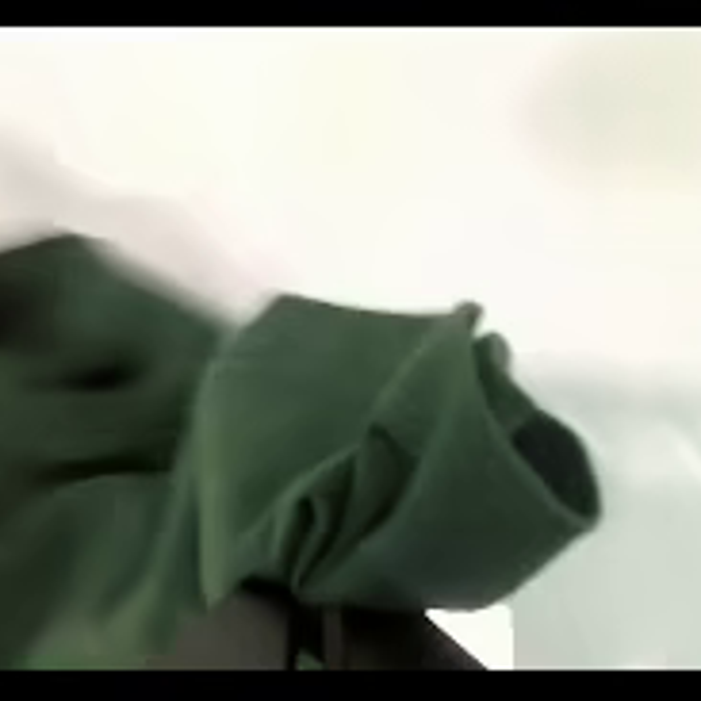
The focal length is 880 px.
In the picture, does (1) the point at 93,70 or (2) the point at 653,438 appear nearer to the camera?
(2) the point at 653,438

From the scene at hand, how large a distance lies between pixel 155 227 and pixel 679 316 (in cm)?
18.5

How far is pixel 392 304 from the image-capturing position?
26.1 centimetres

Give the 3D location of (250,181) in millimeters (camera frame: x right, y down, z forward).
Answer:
(-32, -54, 281)

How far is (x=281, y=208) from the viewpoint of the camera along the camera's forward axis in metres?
0.276

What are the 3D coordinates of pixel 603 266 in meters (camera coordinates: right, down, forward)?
(0.061, -0.020, 0.217)

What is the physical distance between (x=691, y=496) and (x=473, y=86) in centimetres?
11.6

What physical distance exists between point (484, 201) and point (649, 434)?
73 millimetres

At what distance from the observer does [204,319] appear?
31.2 centimetres

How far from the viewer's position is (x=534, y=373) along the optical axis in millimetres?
240

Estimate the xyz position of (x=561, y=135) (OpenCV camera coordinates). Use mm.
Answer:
(49, -50, 210)

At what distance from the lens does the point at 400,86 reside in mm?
233

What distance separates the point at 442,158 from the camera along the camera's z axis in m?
0.233

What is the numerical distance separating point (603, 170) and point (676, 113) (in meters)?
0.020

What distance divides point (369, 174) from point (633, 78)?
78 millimetres

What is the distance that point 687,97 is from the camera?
0.191 metres

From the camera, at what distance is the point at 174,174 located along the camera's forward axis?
0.302m

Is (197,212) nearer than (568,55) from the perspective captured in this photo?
No

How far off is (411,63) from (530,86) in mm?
35

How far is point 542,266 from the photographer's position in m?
0.227
